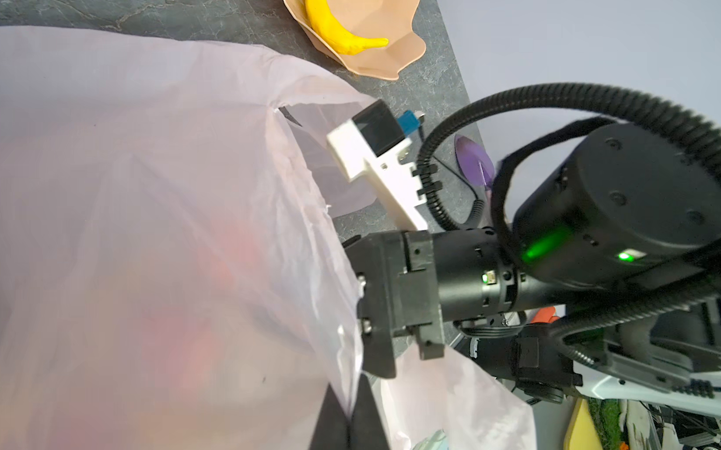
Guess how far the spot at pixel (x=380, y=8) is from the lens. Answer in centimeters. Around 42.8cm.
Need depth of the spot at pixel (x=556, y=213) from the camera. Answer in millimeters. About 126mm.
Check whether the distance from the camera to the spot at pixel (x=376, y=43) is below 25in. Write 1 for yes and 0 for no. 1
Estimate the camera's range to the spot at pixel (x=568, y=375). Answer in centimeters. Maybe 34.1cm.
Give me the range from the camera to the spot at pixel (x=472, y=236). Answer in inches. Maybe 7.1in.
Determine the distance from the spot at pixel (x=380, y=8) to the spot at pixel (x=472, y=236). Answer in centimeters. It's about 38.9cm.
